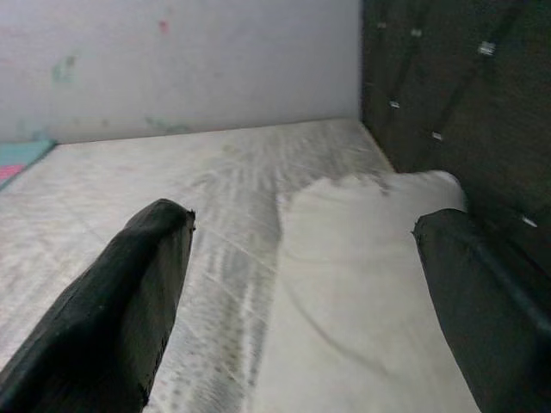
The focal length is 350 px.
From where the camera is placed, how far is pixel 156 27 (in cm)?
115.8

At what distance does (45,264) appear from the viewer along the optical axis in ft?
2.337

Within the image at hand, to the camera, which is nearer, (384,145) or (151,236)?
(151,236)

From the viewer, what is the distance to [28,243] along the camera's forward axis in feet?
2.583

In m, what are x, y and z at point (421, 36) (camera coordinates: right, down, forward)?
(0.271, -0.313, 0.655)

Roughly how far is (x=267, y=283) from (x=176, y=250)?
54.4cm

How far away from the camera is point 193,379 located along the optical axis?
471 mm

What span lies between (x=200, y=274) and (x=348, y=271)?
336mm

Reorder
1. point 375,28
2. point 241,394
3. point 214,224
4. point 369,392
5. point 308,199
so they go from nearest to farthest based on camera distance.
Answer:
point 369,392 → point 241,394 → point 308,199 → point 214,224 → point 375,28

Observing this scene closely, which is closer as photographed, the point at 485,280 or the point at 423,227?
the point at 485,280

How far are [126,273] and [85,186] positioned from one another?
1075 millimetres

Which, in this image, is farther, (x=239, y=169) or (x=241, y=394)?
(x=239, y=169)

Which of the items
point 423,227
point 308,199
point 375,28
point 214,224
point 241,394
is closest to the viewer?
point 423,227

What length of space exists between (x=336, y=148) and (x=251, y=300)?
600 mm

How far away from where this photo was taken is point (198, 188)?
3.040 ft

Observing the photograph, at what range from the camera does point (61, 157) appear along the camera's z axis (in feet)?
4.033

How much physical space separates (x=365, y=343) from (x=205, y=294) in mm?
345

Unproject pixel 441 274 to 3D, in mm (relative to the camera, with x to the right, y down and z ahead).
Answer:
(43, 18, 92)

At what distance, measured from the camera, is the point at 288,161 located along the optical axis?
1008 millimetres

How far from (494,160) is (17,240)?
3.137 ft

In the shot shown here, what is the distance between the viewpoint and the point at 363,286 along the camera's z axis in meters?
0.379

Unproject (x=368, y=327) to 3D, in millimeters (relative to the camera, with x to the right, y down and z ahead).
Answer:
(88, 118, 337)

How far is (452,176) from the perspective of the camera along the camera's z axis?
57.9cm
